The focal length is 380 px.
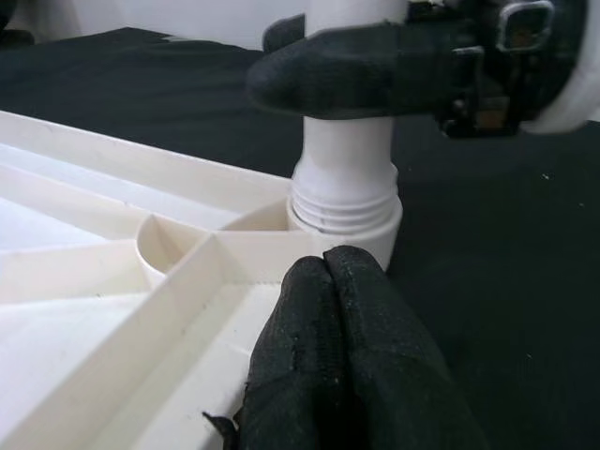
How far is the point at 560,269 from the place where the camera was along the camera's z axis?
22.9cm

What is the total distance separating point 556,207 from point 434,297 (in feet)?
0.466

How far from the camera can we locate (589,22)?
104 mm

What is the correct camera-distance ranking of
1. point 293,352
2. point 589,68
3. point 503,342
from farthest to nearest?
point 503,342 > point 589,68 > point 293,352

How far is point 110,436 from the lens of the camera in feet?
0.442

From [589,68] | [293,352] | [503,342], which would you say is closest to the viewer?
[293,352]

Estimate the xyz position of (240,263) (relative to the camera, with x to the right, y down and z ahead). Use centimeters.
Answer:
(-2.9, 1.8, 18.3)

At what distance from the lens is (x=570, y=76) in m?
0.111

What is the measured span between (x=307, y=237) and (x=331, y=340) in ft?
0.376

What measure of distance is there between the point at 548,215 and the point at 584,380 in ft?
0.436

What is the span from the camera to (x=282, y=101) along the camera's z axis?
0.398 ft

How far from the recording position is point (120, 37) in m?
0.825

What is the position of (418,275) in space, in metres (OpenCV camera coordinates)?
(0.070, 0.029, 0.226)

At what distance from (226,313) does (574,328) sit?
0.593ft

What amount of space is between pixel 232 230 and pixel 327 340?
0.132 meters

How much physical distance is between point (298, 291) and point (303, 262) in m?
0.014

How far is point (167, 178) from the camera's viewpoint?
0.799ft

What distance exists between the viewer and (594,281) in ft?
0.727

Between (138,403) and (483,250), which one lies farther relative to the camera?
(483,250)

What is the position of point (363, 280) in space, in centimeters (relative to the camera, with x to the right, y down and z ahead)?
(1.2, 1.1, 7.5)

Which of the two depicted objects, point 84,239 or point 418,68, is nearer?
point 418,68

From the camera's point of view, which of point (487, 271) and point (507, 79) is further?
point (487, 271)

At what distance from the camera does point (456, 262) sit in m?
0.233
